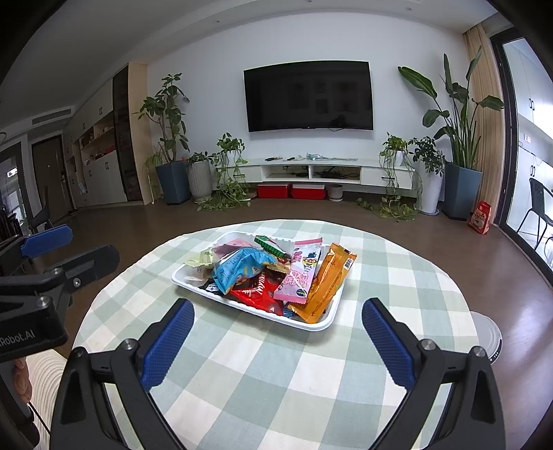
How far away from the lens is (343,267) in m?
0.295

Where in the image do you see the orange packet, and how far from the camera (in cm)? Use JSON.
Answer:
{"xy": [327, 282], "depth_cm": 27.8}

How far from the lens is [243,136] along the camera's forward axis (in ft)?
7.223

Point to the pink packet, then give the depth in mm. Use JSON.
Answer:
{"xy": [301, 273], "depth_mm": 288}

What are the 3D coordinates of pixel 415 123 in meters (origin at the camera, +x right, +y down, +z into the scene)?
(1.422, -1.218, 1.586)

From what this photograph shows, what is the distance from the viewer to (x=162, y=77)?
200.6 cm

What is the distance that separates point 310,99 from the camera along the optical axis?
1799mm

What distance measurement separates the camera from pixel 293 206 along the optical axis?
80.53 inches

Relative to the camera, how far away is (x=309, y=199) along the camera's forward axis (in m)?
2.183

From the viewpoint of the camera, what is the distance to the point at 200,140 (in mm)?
2333

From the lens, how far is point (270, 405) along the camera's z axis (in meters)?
0.171

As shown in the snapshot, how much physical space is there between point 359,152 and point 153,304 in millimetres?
2231

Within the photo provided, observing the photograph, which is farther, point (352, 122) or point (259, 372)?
point (352, 122)

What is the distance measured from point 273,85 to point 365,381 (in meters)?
2.436

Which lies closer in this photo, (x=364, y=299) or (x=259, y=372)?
(x=259, y=372)

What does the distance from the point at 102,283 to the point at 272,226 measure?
4.729 ft

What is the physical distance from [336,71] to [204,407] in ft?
8.029

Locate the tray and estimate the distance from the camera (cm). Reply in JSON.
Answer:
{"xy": [242, 306], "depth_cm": 26.2}

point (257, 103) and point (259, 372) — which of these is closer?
point (259, 372)

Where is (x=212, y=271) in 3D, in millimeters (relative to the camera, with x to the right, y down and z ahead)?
(-107, 49, 333)
